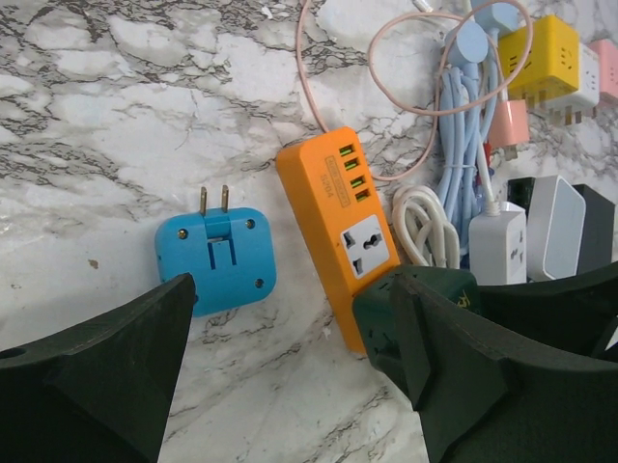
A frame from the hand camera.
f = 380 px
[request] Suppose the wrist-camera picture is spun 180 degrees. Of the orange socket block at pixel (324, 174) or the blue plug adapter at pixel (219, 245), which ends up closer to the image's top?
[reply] the blue plug adapter
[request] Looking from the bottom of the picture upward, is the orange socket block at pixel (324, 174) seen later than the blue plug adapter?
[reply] yes
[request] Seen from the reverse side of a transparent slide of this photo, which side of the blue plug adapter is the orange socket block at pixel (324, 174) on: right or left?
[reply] left
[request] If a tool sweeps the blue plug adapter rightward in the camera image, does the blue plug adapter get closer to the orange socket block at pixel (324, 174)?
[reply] yes
